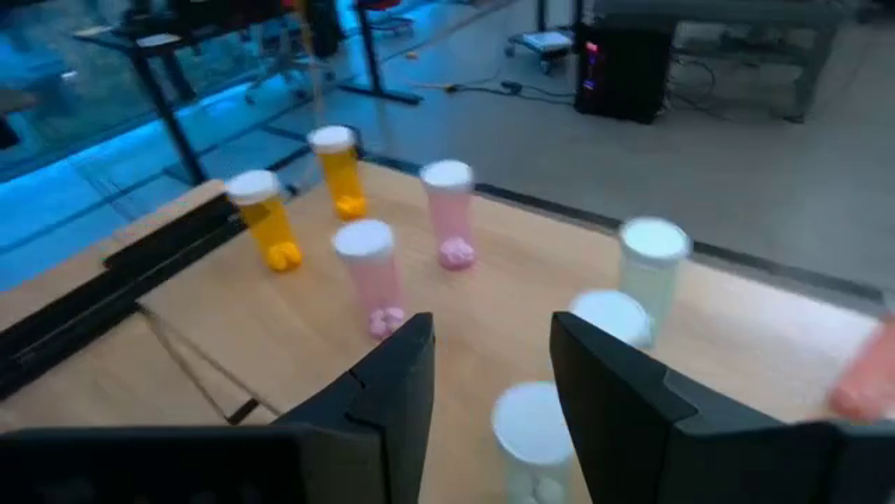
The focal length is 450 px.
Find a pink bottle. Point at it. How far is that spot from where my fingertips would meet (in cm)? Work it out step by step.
Where the fingertips would meet: at (501, 330), depth ≈ 10.9 cm
Pink bottle: at (445, 175), depth ≈ 24.0 cm
Ahead = object depth − fingertip depth = 24.0 − 10.9 = 13.1 cm
Right of the fingertips ≈ -1.7 cm
Down from the fingertips ≈ -5.9 cm
Straight-line distance = √(ahead² + right² + down²) = √(13.1² + (-1.7)² + (-5.9)²) = 14.5 cm
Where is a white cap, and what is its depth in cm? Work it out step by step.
Pixel: (529, 427)
Edges: (517, 384), (540, 465)
Apparent span = √((540 − 517)² + (465 − 384)²) = 84 px
True span ≈ 2.5 cm
Depth = focal length × true span / apparent span = 450 × 2.5 / 84 = 13.4 cm
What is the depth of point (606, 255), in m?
0.271
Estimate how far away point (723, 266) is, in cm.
161.5
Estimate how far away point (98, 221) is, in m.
2.205
